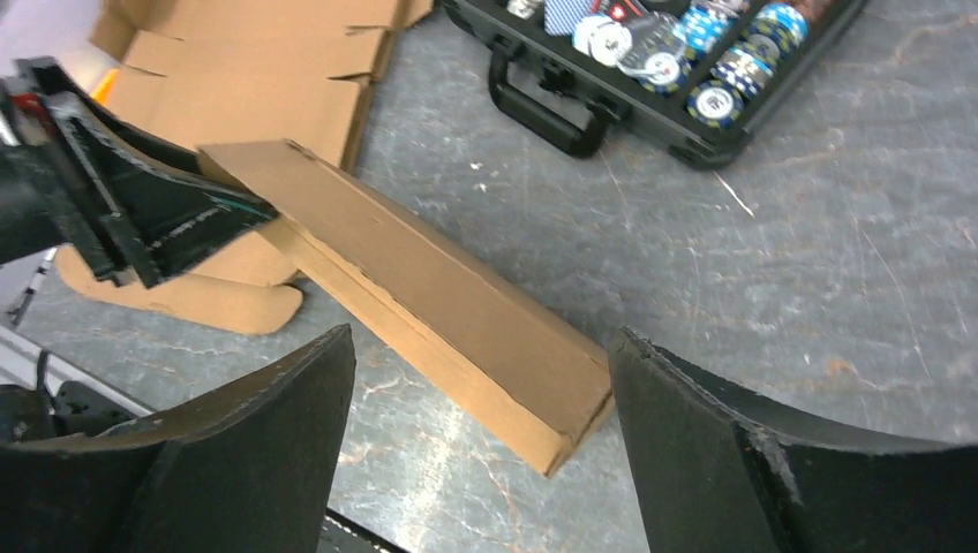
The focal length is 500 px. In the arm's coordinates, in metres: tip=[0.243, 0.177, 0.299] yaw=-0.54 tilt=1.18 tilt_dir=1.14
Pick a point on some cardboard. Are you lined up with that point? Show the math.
Cardboard: at (518, 368)
Spot straight below the gripper: (539, 369)
Offset right in the image ≈ -0.010 m
Offset up in the image ≈ 0.000 m
Image right, in the arm's axes = (cos(yaw), sin(yaw)) = (cos(-0.54), sin(-0.54)) = (0.858, -0.514)
Image up, in the arm's axes = (-sin(yaw), cos(yaw)) = (0.514, 0.858)
Move = offset right · image right + offset up · image up = -0.010 · (0.858, -0.514) + 0.000 · (0.514, 0.858) = (-0.009, 0.005) m
New position = tip + move = (0.243, 0.177) + (-0.009, 0.005) = (0.234, 0.182) m
Length of the move = √((-0.009)² + 0.005²) = 0.010 m
Lined up (within 0.02 m)? 0.010 < 0.02, so yes
